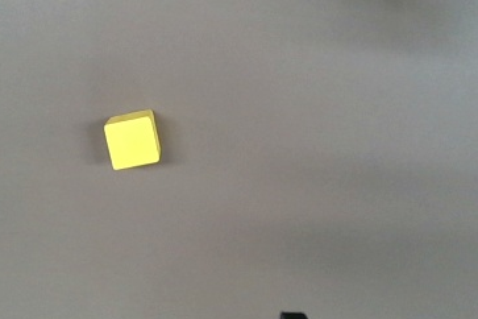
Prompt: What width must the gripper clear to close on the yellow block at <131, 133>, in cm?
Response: around 5.2 centimetres

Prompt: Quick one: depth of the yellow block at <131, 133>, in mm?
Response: around 524 millimetres

